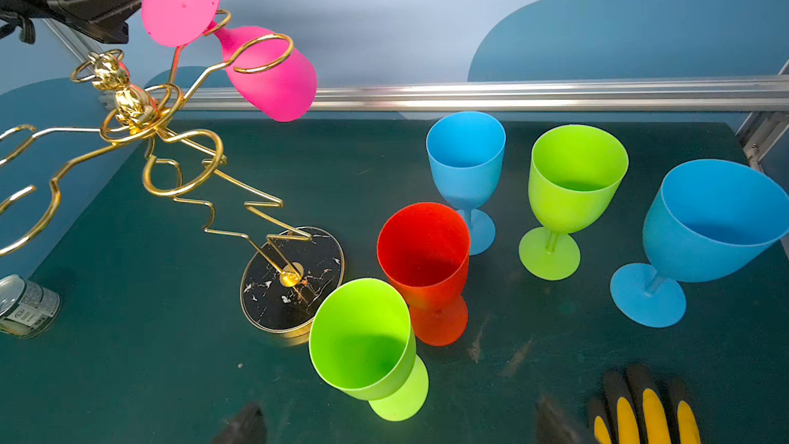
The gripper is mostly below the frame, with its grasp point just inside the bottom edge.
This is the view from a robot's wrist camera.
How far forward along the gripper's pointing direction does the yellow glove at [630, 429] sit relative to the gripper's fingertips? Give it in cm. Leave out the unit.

13.6

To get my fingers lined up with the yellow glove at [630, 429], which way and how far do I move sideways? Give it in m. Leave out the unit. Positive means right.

0.219

